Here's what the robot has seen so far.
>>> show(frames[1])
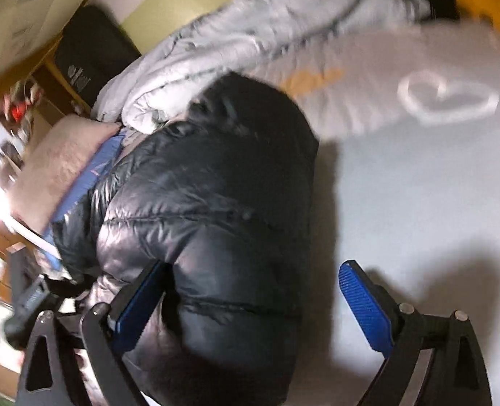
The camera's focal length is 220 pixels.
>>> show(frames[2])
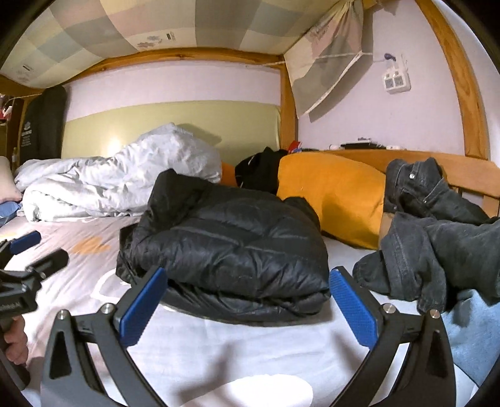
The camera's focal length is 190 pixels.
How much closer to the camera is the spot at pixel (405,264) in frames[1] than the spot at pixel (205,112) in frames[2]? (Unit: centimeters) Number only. 85.6
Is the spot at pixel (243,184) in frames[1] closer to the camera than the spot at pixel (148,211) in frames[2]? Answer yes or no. yes
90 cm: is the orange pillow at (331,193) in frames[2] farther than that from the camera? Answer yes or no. no
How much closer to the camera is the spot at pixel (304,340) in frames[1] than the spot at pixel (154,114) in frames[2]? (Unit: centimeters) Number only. 76.9
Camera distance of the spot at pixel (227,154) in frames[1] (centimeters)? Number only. 12.9
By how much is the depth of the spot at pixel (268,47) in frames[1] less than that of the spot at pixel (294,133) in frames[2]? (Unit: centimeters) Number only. 59.4
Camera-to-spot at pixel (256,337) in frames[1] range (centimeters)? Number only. 8.9
